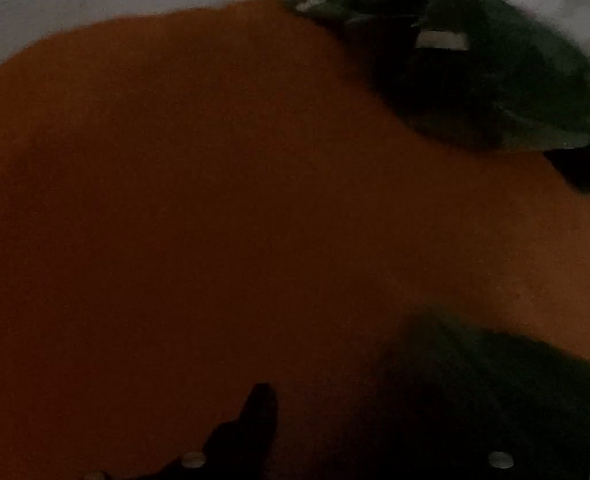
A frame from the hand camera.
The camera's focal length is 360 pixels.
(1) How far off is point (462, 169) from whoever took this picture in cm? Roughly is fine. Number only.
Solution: 37
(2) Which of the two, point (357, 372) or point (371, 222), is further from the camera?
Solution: point (371, 222)
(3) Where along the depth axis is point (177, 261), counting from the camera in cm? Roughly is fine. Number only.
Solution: 26
